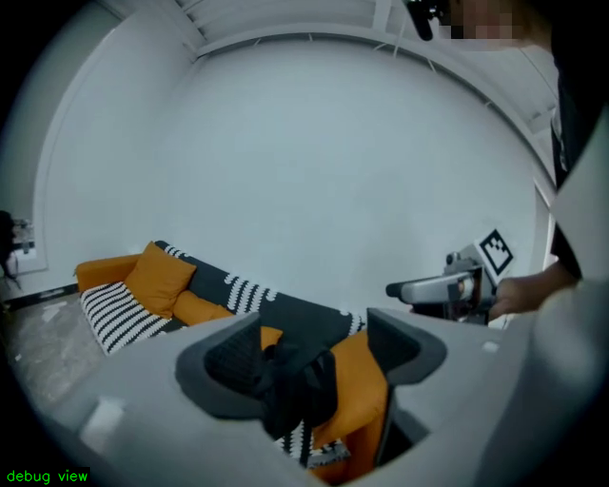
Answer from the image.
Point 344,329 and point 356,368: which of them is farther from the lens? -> Point 344,329
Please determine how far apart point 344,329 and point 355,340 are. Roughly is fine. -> About 10 cm
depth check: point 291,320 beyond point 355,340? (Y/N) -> Y
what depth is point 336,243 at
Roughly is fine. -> About 72 cm
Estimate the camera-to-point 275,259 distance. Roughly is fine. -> About 75 cm
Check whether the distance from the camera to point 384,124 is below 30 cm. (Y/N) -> N
